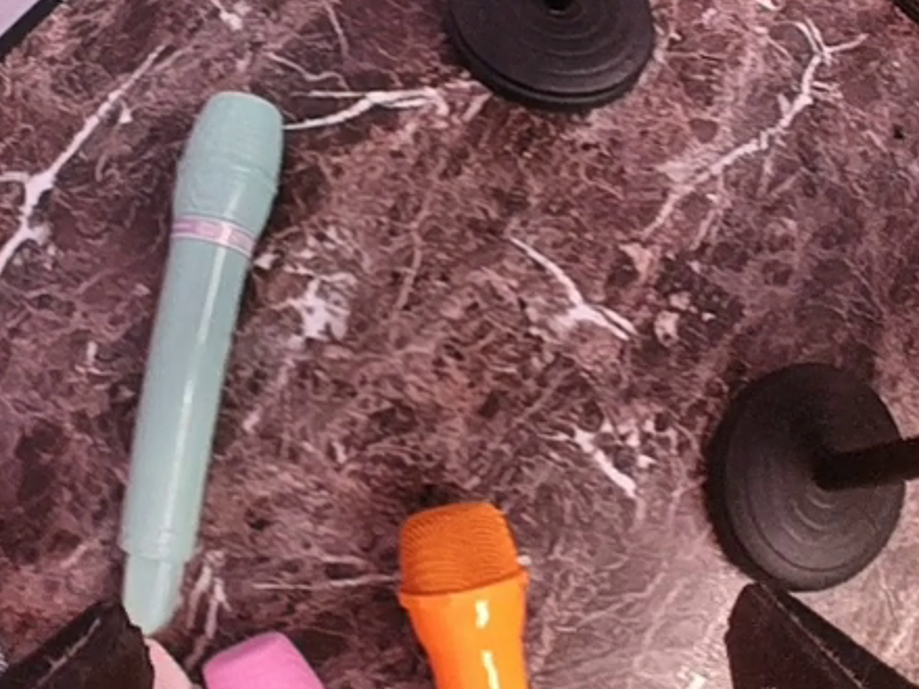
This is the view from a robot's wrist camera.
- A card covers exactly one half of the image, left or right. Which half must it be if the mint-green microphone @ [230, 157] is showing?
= right
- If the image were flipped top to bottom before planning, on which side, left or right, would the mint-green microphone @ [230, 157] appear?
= left
